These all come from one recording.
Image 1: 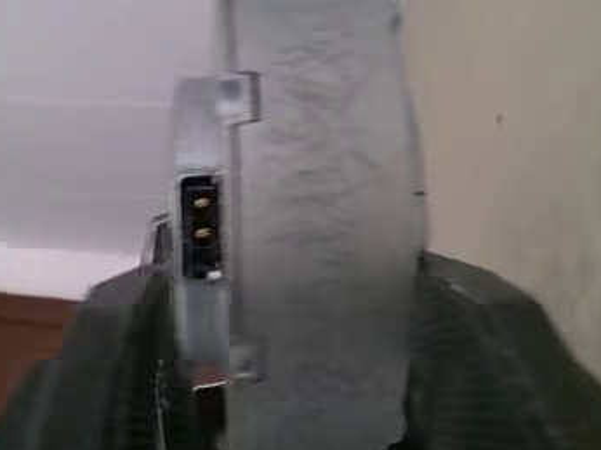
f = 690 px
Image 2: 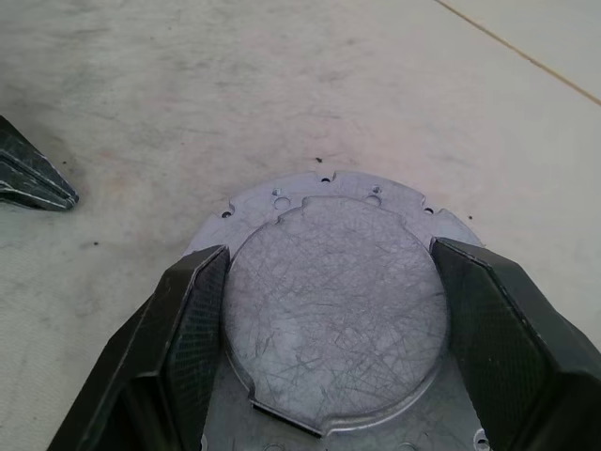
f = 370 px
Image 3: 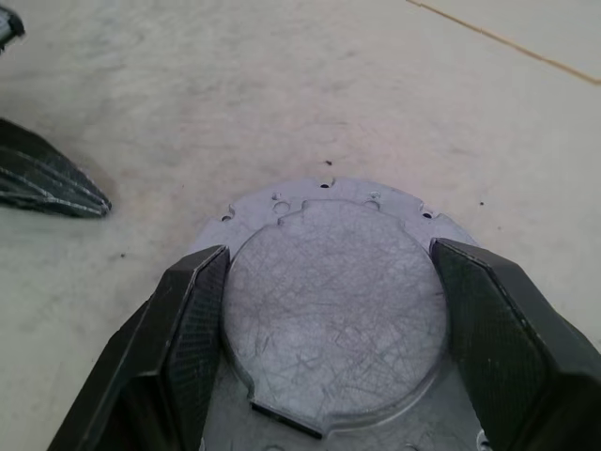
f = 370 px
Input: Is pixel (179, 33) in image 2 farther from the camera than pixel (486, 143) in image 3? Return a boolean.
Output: True
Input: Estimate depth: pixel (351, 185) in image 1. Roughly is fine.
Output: 9 centimetres
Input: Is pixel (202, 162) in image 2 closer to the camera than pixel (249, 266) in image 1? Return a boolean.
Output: False
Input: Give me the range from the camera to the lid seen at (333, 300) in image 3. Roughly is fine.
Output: 9 centimetres
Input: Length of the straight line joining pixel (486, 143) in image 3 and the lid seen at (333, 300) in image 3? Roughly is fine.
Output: 11 centimetres
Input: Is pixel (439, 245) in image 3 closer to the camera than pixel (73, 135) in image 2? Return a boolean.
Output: True
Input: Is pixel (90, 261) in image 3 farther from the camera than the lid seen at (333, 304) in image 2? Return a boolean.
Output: True
